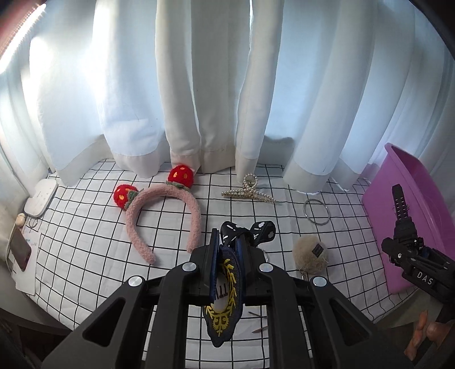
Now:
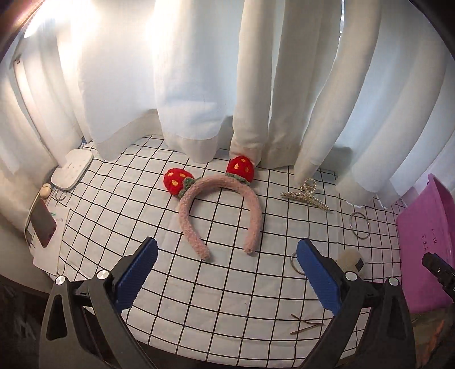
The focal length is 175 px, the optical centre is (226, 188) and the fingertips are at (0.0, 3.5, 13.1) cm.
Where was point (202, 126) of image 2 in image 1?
[141, 142]
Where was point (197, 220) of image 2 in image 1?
[144, 229]
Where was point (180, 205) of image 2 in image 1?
[126, 216]
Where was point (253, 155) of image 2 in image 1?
[190, 161]
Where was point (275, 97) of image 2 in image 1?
[196, 102]
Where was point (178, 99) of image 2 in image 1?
[116, 121]
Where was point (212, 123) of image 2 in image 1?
[148, 138]
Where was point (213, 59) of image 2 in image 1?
[138, 80]
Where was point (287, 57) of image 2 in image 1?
[199, 62]
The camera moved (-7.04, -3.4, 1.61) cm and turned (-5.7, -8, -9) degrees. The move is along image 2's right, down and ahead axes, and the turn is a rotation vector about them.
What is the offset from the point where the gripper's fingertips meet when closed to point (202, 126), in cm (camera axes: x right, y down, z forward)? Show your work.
In image 1: (141, 142)
Lens distortion: too large to triangulate
Depth ~ 32.5 cm
Right of the camera ~ -4.7 cm
Down from the camera ~ -12.2 cm
Offset = (right, down, depth) - fingertips = (-4.7, -12.2, 32.5) - (0.0, 3.5, 13.1) = (-4.7, -15.7, 19.4) cm
Is that point where the fingertips would close? no
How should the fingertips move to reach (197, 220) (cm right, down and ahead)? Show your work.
In image 1: (144, 229)
Lens distortion: too large to triangulate
Depth ~ 31.4 cm
Right of the camera ~ -5.5 cm
Down from the camera ~ 5.9 cm
Offset = (right, down, depth) - fingertips = (-5.5, 5.9, 31.4) - (0.0, 3.5, 13.1) = (-5.5, 2.4, 18.3) cm
Is that point where the fingertips would close? no
